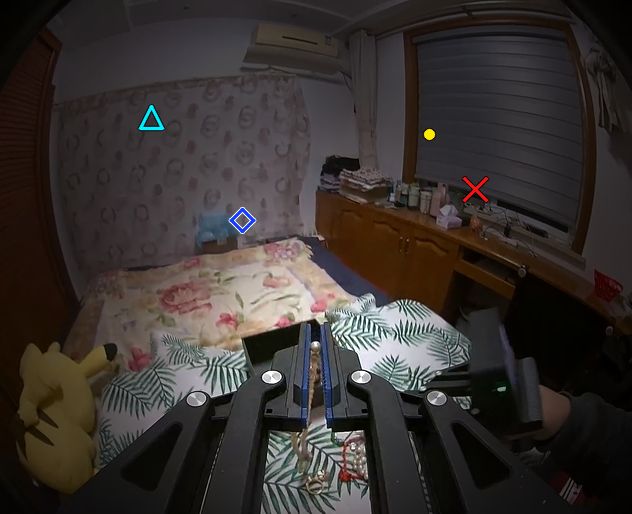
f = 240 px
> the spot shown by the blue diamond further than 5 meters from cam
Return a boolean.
False
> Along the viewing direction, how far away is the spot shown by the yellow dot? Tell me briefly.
About 1.59 meters.
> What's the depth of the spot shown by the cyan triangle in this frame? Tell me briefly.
Looks like 1.30 meters.
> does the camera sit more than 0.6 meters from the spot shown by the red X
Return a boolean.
True
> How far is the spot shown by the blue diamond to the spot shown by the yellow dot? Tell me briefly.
About 1.76 meters, straight-line.
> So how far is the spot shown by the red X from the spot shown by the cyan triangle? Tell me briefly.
About 2.51 meters, straight-line.
